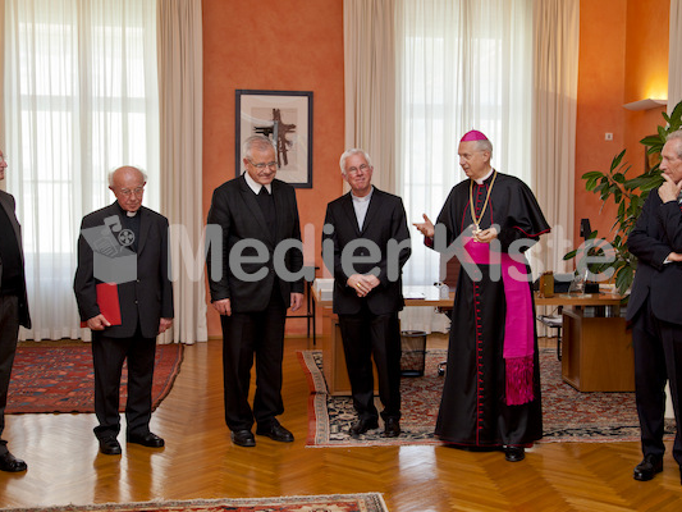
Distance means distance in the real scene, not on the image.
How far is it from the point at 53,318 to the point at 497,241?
550 centimetres

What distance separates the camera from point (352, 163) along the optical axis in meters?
4.31

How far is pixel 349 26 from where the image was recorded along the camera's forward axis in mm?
7917

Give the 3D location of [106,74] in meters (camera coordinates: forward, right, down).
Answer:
(7.75, -2.48, -1.92)

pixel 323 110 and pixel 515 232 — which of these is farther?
pixel 323 110

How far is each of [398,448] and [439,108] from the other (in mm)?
4803

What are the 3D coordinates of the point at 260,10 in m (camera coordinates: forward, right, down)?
(7.95, -0.88, -2.67)

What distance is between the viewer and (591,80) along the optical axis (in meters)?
8.38

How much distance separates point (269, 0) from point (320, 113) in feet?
4.37

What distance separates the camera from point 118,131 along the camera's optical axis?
7.83 metres

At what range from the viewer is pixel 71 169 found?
779 centimetres

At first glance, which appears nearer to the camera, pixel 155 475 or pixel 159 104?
pixel 155 475

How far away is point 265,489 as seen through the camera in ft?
12.1

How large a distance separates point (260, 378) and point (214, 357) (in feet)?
8.90

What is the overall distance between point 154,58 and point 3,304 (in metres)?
4.65

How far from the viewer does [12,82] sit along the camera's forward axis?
766cm

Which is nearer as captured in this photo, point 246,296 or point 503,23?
point 246,296

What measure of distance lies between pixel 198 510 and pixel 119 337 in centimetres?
118

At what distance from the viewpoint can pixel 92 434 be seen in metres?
4.62

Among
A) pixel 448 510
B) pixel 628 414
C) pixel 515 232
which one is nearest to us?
pixel 448 510

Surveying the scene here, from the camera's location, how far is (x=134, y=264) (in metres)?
4.19

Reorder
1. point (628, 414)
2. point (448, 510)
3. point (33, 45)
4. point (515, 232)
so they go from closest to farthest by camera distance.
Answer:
1. point (448, 510)
2. point (515, 232)
3. point (628, 414)
4. point (33, 45)

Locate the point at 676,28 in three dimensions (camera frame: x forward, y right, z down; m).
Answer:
(6.82, 3.14, -2.13)
